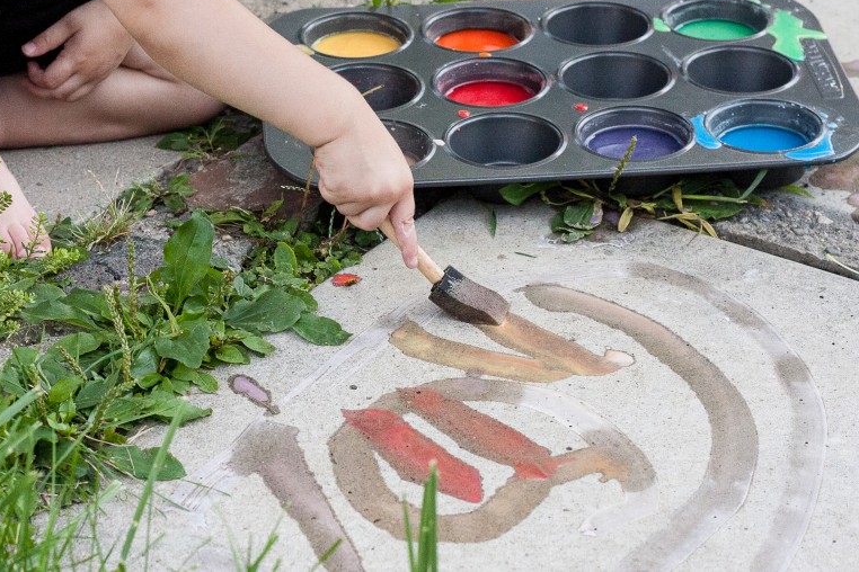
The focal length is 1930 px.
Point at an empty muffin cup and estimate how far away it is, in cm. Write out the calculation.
Pixel: (505, 140)
Edges: (445, 140), (563, 140)
Span in the image = 563 − 445 = 118 px
Physical span ≈ 7.1 cm
Distance from the camera = focal length × physical span ÷ span in the image = 1930 × 7.1 ÷ 118 = 116.1 cm
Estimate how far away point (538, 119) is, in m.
1.162
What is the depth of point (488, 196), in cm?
113.5
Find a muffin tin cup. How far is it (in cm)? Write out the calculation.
Pixel: (741, 70)
Edges: (683, 68), (798, 72)
Span in the image = √((798 − 683)² + (72 − 68)²) = 115 px
Physical span ≈ 7.2 cm
Distance from the camera = focal length × physical span ÷ span in the image = 1930 × 7.2 ÷ 115 = 120.8 cm
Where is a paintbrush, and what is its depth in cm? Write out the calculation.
Pixel: (458, 289)
Edges: (379, 226), (501, 323)
Span in the image = √((501 − 379)² + (323 − 226)²) = 156 px
Physical span ≈ 8.3 cm
Distance from the camera = focal length × physical span ÷ span in the image = 1930 × 8.3 ÷ 156 = 102.7 cm
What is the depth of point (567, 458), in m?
0.956
